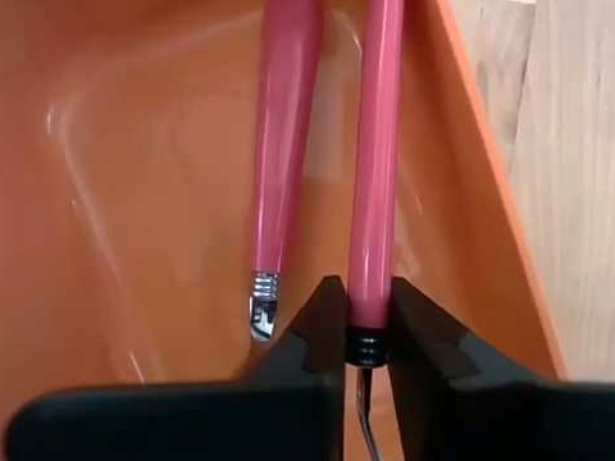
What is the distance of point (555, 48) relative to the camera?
14.2cm

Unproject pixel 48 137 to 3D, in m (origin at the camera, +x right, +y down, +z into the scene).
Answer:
(-0.096, -0.035, 0.159)

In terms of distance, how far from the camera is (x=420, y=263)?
149 mm

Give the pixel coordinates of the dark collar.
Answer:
[367, 346]

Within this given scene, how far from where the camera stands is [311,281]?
0.507 feet

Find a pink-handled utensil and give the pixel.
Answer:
(373,153)

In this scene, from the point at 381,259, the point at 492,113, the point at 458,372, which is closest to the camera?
the point at 458,372

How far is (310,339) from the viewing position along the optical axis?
2.73 inches

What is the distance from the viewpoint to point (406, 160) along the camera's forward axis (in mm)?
148

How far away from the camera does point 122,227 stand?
0.160 metres

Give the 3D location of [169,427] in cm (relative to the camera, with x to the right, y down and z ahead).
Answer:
(-1.2, 1.7, 3.6)

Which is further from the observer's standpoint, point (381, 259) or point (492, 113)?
point (492, 113)

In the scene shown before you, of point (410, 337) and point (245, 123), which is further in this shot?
point (245, 123)

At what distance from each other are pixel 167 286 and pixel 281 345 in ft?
0.336

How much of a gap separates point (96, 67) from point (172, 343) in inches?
4.21

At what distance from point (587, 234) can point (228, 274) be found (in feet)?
0.434

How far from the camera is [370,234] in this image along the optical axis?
3.48 inches

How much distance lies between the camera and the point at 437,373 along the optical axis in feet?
0.204

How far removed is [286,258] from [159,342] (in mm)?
60
